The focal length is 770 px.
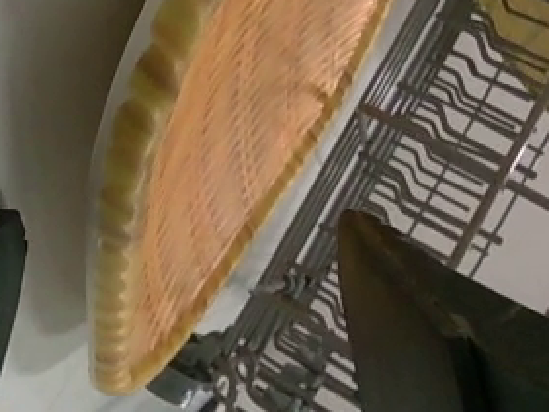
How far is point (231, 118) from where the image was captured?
0.247 meters

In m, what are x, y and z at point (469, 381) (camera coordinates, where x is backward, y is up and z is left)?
(-0.079, -0.017, -0.019)

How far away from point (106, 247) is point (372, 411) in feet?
0.185

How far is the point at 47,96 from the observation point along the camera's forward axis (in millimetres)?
140

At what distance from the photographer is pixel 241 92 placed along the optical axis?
24.4cm

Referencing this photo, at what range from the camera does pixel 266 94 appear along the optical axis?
26.9cm

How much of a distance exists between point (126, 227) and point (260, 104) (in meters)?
0.138

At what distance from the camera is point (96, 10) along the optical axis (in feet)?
0.458

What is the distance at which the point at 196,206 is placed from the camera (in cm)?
24.7

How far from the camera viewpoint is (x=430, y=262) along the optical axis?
114 mm

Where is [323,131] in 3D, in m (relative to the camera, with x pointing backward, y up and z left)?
(-0.327, 0.032, -0.020)

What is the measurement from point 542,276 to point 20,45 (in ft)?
3.386

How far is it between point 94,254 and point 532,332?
0.279ft

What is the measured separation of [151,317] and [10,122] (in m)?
0.119

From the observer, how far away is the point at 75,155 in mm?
165

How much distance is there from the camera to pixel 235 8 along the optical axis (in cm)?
19.3

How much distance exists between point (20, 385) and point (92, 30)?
4.62 inches

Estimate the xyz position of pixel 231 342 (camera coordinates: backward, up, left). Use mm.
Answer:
(-346, -60, 20)
